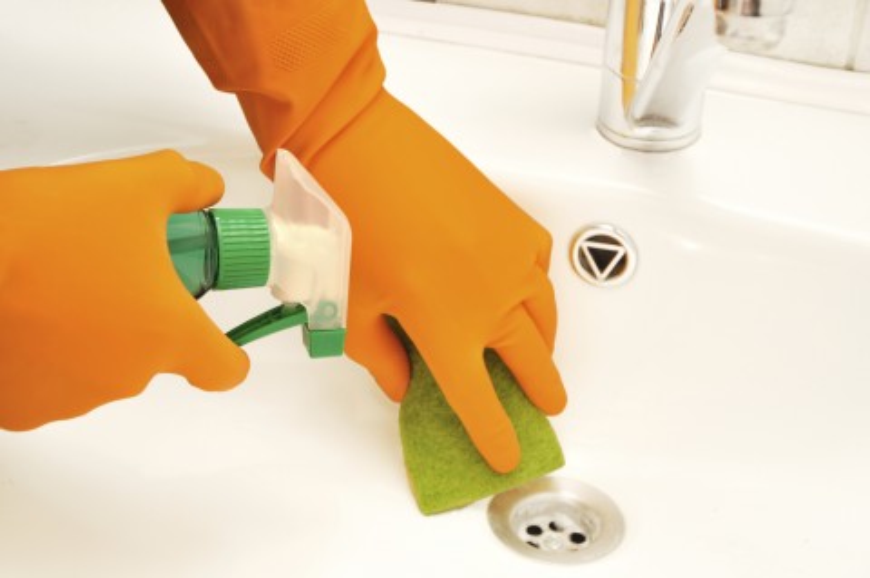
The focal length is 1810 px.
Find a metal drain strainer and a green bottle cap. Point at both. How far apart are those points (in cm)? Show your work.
Metal drain strainer: pixel (557, 520), depth ~ 87.4 cm
Green bottle cap: pixel (241, 247), depth ~ 73.9 cm
Offset in the image plane ~ 18.8 cm
Depth offset = 87.4 - 73.9 = 13.5 cm
Total distance = sqrt(offset in the image plane**2 + depth offset**2) = sqrt(18.8**2 + 13.5**2) = 23.1 cm
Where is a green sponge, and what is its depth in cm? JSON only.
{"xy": [454, 448], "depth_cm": 85.0}
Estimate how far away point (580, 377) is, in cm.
89.0
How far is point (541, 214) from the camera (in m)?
0.88
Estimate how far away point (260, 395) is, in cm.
90.1
